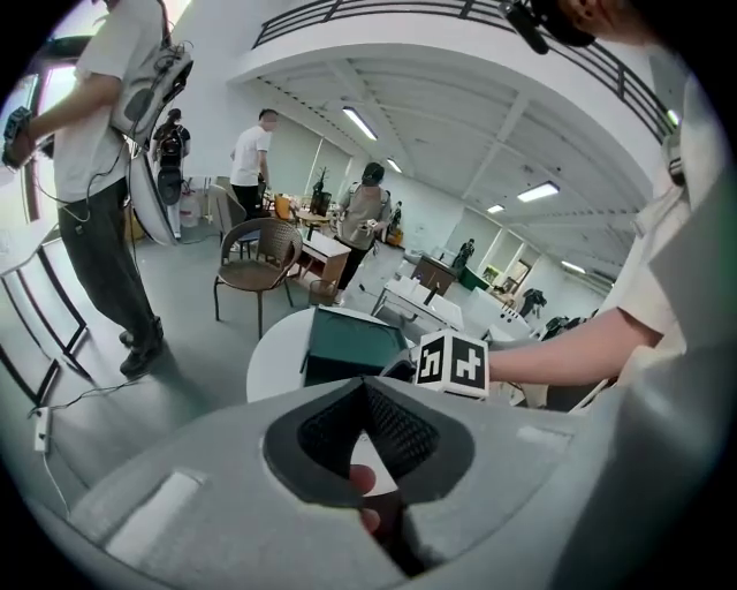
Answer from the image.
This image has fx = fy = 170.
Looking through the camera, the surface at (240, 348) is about 0.98 m away.
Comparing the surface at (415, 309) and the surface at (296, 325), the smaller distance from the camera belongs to the surface at (296, 325).
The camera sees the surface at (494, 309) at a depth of 3.23 m.
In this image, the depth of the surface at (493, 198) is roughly 3.68 m.
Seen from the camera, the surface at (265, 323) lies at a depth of 1.23 m.
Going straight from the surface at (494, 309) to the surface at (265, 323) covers 4.09 m.
